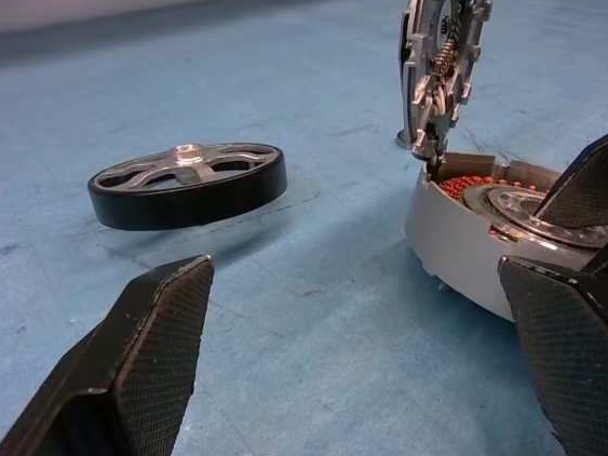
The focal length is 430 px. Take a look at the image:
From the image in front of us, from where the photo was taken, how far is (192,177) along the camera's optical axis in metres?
0.175

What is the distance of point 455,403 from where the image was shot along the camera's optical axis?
0.129 metres

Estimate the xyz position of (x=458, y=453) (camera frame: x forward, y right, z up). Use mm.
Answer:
(117, 44, -64)

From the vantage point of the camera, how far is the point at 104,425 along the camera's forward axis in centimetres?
6.1

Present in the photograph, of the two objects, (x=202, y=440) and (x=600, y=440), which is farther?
(x=202, y=440)

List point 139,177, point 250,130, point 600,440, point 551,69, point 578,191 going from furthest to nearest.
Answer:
point 551,69 > point 250,130 > point 139,177 > point 578,191 > point 600,440

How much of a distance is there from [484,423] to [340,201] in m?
0.120

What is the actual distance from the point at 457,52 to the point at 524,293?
0.305 ft

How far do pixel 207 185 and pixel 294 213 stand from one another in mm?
57

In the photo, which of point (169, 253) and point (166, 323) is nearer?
point (166, 323)

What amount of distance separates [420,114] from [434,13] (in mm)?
29

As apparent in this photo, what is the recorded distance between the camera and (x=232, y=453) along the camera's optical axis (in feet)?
0.398

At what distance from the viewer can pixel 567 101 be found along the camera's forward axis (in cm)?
29.2

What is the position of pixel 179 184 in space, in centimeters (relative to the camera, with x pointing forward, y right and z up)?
(17.5, -5.1, 1.8)

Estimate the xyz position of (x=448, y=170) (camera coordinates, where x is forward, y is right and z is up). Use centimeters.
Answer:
(16.9, 5.8, 2.3)

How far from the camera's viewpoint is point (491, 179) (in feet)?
0.555

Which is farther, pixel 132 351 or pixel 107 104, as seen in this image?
pixel 107 104

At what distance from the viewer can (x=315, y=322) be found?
15.6cm

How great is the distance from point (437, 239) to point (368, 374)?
0.050 m

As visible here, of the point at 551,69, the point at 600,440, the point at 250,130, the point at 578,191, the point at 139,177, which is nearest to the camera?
the point at 600,440

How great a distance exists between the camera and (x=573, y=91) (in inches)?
12.02

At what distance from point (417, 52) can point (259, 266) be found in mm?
103

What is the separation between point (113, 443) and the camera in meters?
0.063
